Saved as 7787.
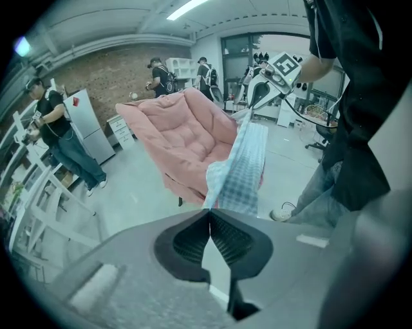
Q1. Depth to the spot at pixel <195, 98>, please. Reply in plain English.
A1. The spot at pixel <195, 98> is at a depth of 0.687 metres.

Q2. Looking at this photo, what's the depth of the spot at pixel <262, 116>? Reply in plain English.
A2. The spot at pixel <262, 116> lies at roughly 2.470 metres from the camera.

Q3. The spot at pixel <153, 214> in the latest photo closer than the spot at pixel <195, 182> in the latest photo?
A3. no

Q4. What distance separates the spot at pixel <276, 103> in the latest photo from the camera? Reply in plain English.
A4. The spot at pixel <276, 103> in the latest photo lies at roughly 2.049 metres from the camera.

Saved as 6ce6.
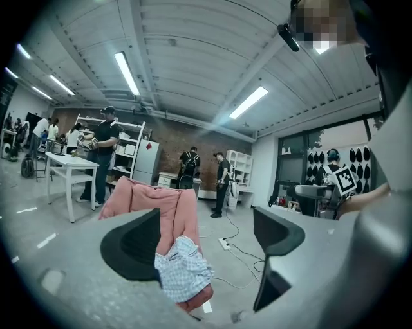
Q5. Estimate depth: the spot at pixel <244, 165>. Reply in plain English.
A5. The spot at pixel <244, 165> has a depth from the camera of 3.385 metres.

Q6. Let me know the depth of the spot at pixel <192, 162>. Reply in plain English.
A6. Relative to the camera, the spot at pixel <192, 162> sits at a depth of 2.196 metres.

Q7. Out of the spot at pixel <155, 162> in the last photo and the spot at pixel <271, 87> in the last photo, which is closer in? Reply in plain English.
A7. Looking at the spot at pixel <155, 162> in the last photo and the spot at pixel <271, 87> in the last photo, what sits nearer the lens is the spot at pixel <271, 87> in the last photo.

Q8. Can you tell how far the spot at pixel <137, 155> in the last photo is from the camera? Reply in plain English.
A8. The distance from the camera to the spot at pixel <137, 155> in the last photo is 2.271 metres.

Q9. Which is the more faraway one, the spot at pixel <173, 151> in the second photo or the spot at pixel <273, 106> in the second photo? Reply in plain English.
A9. Comparing the spot at pixel <273, 106> in the second photo and the spot at pixel <173, 151> in the second photo, the more distant object is the spot at pixel <173, 151> in the second photo.

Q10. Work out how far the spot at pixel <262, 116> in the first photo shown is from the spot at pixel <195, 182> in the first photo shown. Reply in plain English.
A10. Straight-line distance, the spot at pixel <262, 116> in the first photo shown to the spot at pixel <195, 182> in the first photo shown: 3.029 metres.

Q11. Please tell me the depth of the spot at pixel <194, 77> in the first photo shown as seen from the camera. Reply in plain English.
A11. The camera is separated from the spot at pixel <194, 77> in the first photo shown by 2.704 metres.

